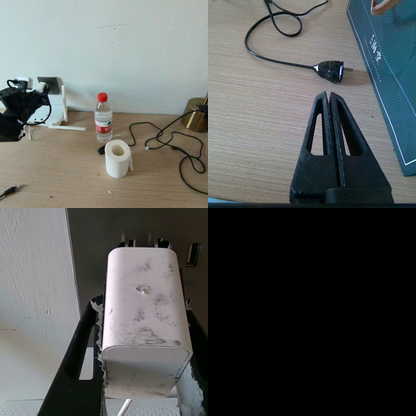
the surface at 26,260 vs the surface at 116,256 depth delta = 3cm
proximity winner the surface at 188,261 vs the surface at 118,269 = the surface at 118,269
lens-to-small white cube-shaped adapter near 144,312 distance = 9cm
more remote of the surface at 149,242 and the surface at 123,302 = the surface at 149,242
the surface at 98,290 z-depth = 14cm
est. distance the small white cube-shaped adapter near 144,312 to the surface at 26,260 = 8cm
